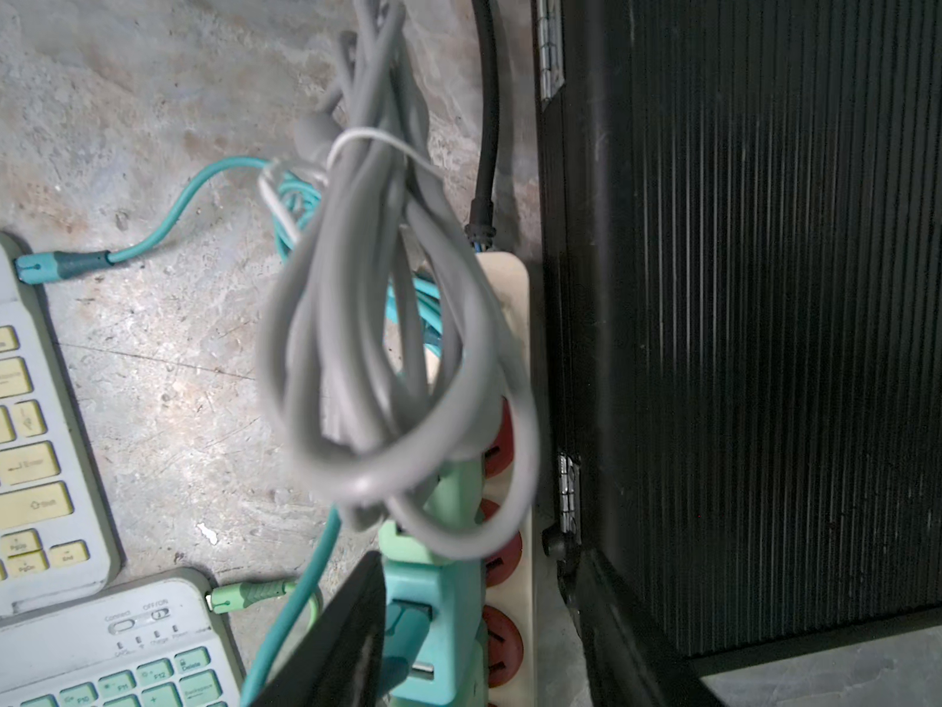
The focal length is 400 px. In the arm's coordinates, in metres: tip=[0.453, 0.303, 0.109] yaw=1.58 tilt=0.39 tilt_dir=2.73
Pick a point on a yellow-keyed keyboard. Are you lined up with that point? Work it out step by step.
Yellow-keyed keyboard: at (1, 526)
Spot straight below the gripper: (455, 495)
Offset right in the image ≈ -0.188 m
Offset up in the image ≈ -0.028 m
Image right, in the arm's axes = (cos(yaw), sin(yaw)) = (cos(1.58), sin(1.58)) = (-0.009, 1.000)
Image up, in the arm's axes = (-sin(yaw), cos(yaw)) = (-1.000, -0.009)
Move = offset right × image right + offset up × image up = -0.188 × (-0.009, 1.000) + (-0.028) × (-1.000, -0.009) = (0.030, -0.188) m
New position = tip + move = (0.453, 0.303) + (0.030, -0.188) = (0.483, 0.115) m
Length of the move = √(0.030² + (-0.188)²) = 0.190 m
Lined up (within 0.02 m)? 0.190 ≥ 0.02, so no
